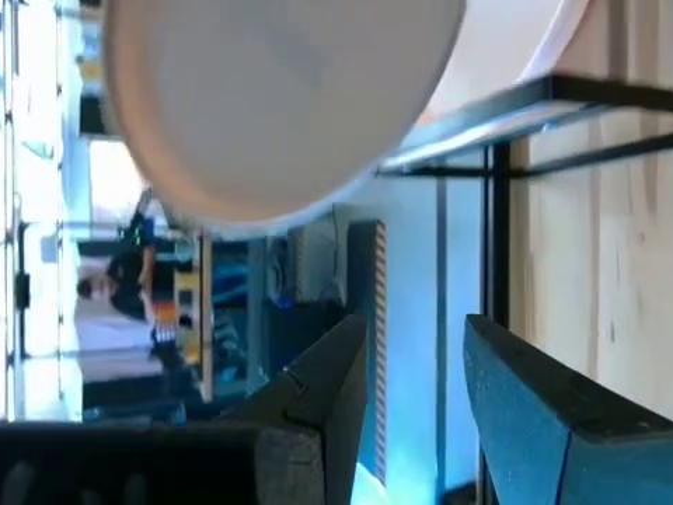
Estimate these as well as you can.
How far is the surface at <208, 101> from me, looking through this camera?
22.0 centimeters.
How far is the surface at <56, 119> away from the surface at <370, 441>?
329.8 centimeters.
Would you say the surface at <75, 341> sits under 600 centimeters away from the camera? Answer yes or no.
Yes.
